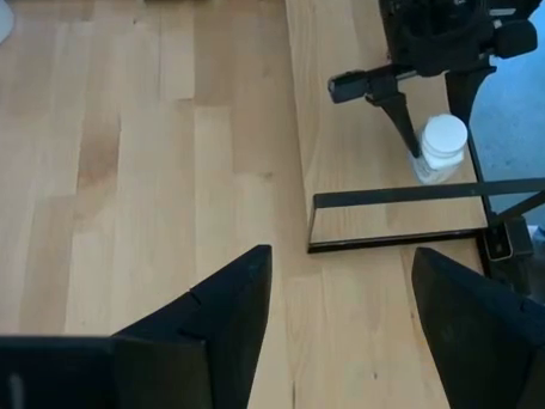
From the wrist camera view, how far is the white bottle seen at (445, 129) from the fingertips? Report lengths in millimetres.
303

